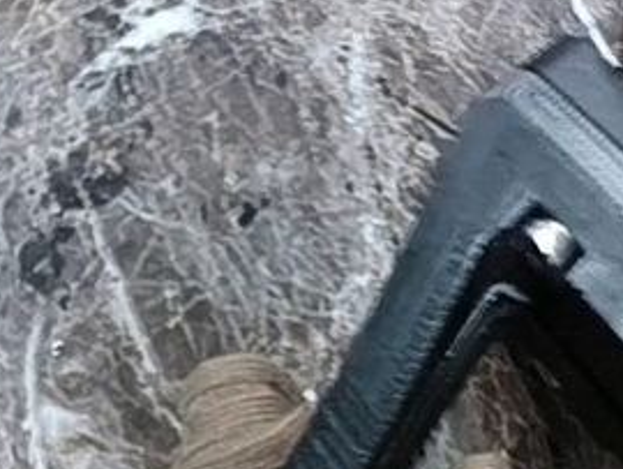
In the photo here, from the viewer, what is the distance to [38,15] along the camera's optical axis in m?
0.15

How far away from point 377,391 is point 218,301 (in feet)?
0.15

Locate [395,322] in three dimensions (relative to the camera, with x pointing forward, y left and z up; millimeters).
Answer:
(94, -10, -10)

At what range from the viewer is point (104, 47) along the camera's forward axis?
14.9cm

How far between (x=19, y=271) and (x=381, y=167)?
0.243ft

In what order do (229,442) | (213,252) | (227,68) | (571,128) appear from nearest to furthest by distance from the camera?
1. (571,128)
2. (229,442)
3. (213,252)
4. (227,68)

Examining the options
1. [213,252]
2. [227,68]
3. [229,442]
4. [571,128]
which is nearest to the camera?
[571,128]

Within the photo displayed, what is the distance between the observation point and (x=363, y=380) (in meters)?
0.10

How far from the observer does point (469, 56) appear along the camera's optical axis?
0.18 metres

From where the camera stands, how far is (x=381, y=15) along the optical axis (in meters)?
0.18

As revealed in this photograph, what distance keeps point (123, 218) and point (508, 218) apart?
0.229 ft

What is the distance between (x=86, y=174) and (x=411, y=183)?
0.07 m

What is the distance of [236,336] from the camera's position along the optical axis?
13.1cm

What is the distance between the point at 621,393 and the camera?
0.10 m

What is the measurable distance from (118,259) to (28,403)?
2.9 cm

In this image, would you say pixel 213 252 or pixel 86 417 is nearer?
pixel 86 417

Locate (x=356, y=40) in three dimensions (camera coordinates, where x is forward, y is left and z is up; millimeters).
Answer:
(173, -10, 43)

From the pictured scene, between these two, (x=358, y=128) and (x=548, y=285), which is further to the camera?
(x=358, y=128)

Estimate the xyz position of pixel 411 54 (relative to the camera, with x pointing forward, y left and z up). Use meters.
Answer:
(0.177, -0.023, 0.041)

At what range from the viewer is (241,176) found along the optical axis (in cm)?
14.6

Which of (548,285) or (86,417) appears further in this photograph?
(86,417)

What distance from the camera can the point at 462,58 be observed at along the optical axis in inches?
7.20

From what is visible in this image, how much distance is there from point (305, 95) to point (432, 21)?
0.05 m
